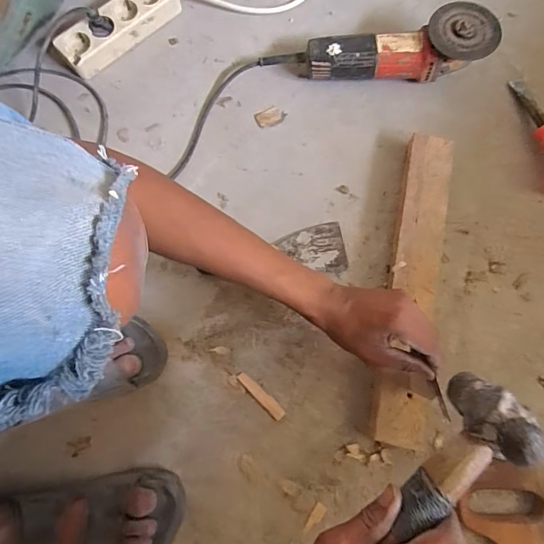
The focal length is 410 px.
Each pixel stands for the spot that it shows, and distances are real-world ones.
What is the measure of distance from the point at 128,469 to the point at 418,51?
669mm

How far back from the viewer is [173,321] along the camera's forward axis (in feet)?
1.83

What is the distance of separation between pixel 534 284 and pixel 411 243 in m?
0.18

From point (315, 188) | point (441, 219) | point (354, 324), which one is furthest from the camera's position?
point (315, 188)

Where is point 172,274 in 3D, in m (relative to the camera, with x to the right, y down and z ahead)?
(-0.131, 0.001, 0.573)

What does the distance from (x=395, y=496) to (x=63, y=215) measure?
10.84 inches

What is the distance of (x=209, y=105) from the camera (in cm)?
63.0

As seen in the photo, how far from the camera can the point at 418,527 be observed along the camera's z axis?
27.9 centimetres

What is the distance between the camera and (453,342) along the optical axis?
0.53 metres

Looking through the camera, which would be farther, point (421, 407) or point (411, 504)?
point (421, 407)

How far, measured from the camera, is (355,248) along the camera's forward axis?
567mm

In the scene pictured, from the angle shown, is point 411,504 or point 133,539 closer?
point 411,504

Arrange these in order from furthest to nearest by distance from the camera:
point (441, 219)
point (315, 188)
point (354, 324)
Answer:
point (315, 188)
point (441, 219)
point (354, 324)

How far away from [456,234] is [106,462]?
53.6 cm

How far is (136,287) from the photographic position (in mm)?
203

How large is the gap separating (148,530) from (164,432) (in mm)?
99

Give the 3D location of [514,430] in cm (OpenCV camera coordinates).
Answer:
(14.8, 9.5, 24.4)

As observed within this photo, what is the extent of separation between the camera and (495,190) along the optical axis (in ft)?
1.88

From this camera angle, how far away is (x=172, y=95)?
639mm

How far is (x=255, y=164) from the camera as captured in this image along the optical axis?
608 millimetres

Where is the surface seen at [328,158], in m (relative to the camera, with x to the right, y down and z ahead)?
(0.086, -0.171, 0.601)

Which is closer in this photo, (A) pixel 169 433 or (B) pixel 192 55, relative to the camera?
(A) pixel 169 433

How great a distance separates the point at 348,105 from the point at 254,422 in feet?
1.55
